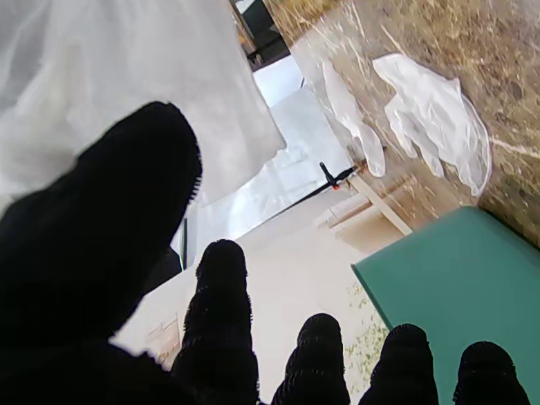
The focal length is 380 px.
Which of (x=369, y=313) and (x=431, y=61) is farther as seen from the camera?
(x=369, y=313)

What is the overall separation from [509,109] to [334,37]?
0.944 ft

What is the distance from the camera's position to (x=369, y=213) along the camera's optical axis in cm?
109.3

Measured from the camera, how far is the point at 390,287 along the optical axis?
351 mm

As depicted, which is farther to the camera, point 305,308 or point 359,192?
point 359,192

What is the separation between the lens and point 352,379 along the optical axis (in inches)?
28.43

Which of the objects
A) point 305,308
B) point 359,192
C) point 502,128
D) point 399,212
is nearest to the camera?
point 502,128

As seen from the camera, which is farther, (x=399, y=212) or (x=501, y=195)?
(x=399, y=212)

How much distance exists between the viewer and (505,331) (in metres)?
0.276

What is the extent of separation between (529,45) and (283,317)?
2.834 feet

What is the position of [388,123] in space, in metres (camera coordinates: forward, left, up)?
(0.471, -0.151, 0.100)

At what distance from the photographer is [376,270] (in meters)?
0.375

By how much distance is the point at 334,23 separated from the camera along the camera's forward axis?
44.3 cm

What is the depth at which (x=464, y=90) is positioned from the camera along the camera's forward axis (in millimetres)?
274

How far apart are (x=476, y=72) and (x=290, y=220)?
3.672 feet

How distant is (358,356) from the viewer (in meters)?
0.750

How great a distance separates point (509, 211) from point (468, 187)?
5.7 centimetres

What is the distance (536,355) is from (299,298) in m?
0.751

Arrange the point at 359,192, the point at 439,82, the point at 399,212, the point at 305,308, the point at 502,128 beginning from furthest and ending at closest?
the point at 359,192
the point at 305,308
the point at 399,212
the point at 439,82
the point at 502,128

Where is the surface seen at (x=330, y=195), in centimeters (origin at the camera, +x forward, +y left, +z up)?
(133.3, -21.6, 2.6)

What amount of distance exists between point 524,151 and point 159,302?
128.4 cm

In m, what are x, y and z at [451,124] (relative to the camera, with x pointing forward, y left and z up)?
(0.323, -0.159, 0.069)

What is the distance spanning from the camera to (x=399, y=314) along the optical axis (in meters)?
0.327
